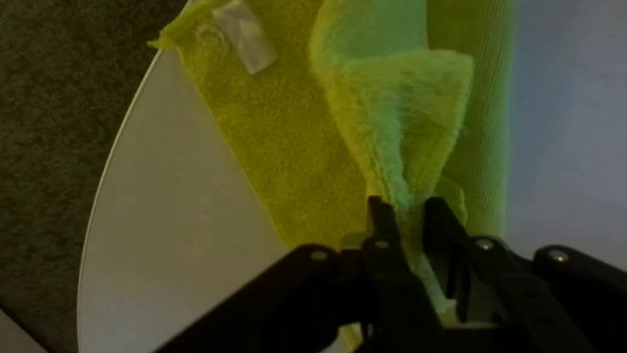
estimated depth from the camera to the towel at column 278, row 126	0.261 meters
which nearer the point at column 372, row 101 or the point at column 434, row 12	The point at column 372, row 101
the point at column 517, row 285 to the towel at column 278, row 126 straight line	0.184 meters
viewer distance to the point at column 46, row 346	1.527 meters
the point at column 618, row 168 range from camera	0.253 meters
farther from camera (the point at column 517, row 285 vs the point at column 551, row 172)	The point at column 551, row 172
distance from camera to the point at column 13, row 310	1.443 meters
